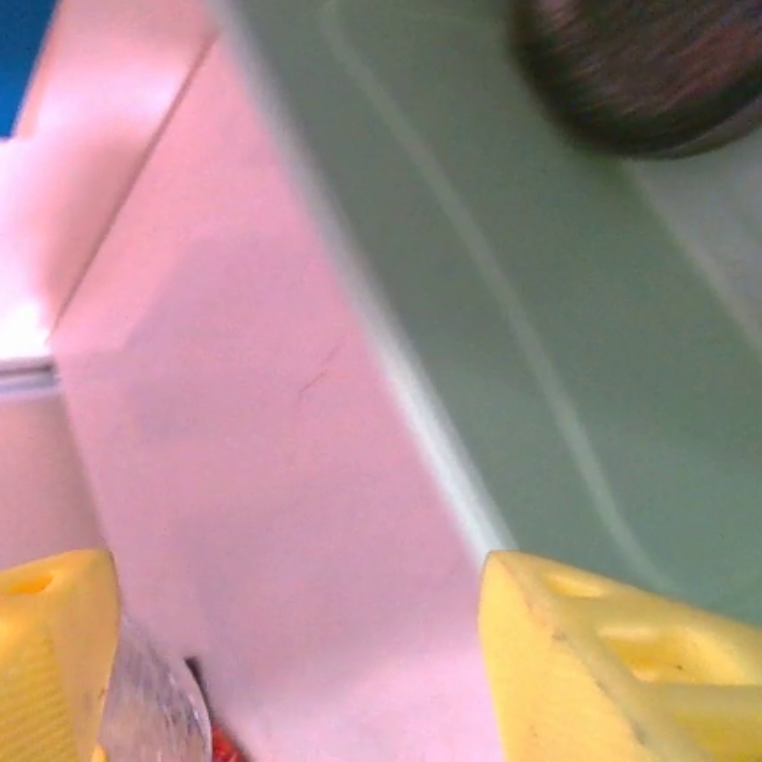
[request] How far does the hand need to go straight ahead to be even with the dark plate @ (683, 29)?
[reply] 25.2 cm.
[request] Where do I need to move, side to side and up and down, to be pointing at the dark plate @ (683, 29)?
[reply] Right by 16.3 cm, then up by 5.8 cm.
